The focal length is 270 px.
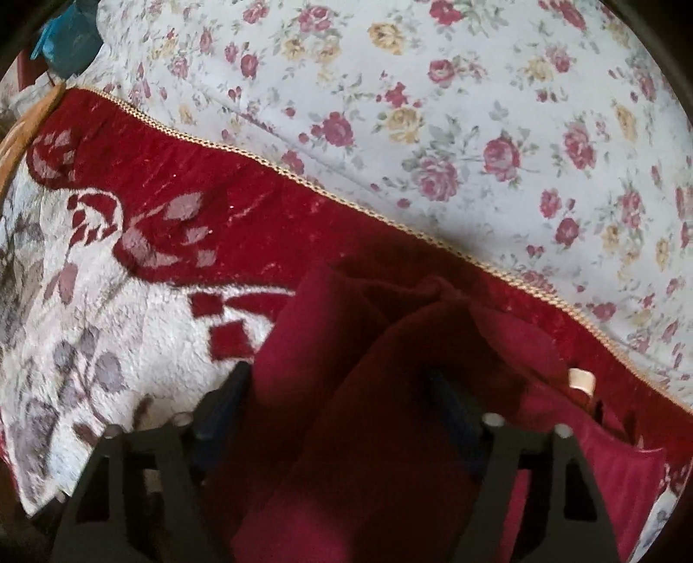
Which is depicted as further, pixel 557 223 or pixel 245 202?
pixel 245 202

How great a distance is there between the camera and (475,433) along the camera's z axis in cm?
6.4

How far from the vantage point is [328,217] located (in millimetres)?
182

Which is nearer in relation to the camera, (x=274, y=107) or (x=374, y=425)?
(x=374, y=425)

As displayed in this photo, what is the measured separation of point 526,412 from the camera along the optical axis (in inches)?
3.95

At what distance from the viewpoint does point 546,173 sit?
11.2 cm

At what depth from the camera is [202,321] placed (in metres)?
0.133

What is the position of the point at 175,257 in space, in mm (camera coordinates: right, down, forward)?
(-105, -26, 152)

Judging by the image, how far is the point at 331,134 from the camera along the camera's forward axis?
0.162 meters

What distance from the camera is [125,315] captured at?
0.130 meters

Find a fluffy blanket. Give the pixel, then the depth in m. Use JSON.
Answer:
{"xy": [129, 325], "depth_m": 0.127}

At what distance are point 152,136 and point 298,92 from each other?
0.188 meters

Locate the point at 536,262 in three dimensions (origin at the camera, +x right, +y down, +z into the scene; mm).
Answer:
(147, -25, 151)

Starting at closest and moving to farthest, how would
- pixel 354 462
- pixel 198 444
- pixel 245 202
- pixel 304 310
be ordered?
1. pixel 198 444
2. pixel 354 462
3. pixel 304 310
4. pixel 245 202

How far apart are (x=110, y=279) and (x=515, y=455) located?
0.222 meters

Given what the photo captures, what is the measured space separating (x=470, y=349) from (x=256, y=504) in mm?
113

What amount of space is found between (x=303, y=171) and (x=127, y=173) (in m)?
0.195

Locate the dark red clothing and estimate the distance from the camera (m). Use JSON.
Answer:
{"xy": [368, 389], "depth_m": 0.098}

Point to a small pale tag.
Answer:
[581, 381]

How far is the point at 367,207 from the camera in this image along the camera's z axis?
0.630 feet
